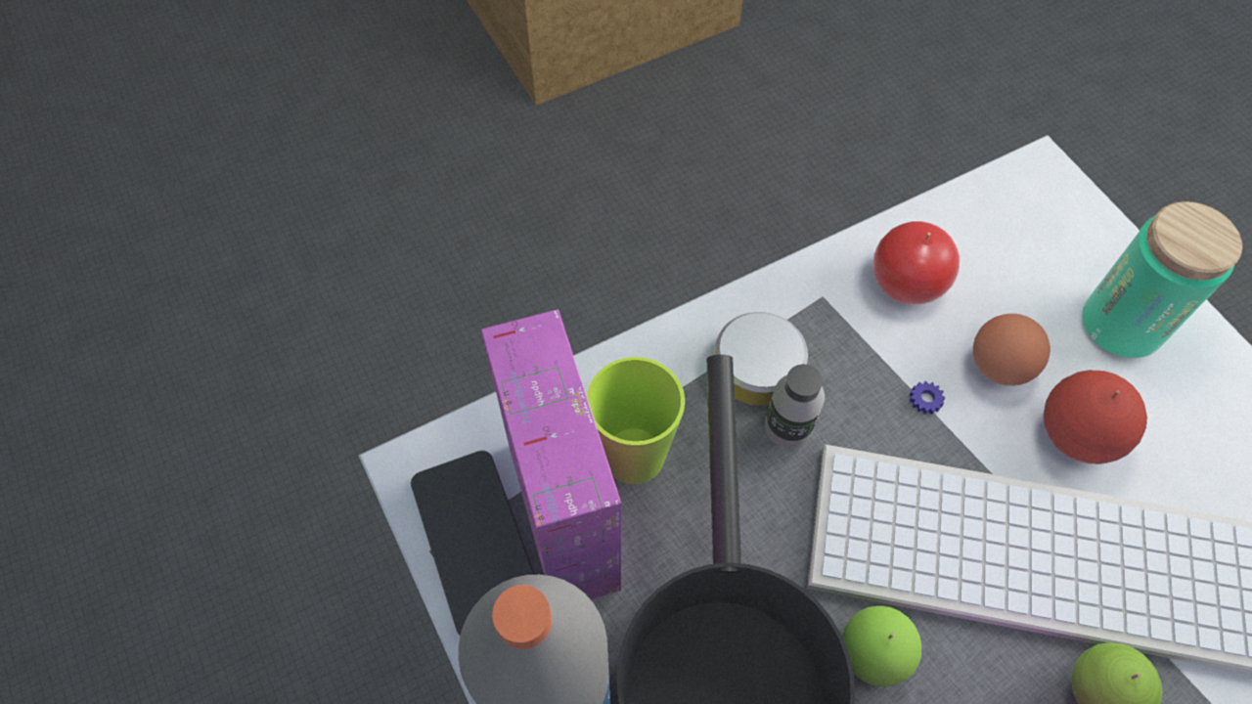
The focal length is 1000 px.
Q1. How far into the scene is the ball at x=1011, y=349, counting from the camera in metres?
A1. 0.890

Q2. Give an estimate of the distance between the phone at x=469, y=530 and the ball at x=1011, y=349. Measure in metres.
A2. 0.502

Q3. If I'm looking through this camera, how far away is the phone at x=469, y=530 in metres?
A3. 0.860

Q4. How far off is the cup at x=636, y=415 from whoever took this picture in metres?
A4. 0.892

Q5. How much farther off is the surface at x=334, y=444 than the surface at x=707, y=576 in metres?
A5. 1.045

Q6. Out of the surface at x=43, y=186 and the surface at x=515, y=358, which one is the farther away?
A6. surface at x=43, y=186

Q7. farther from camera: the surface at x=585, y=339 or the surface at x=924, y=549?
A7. surface at x=585, y=339

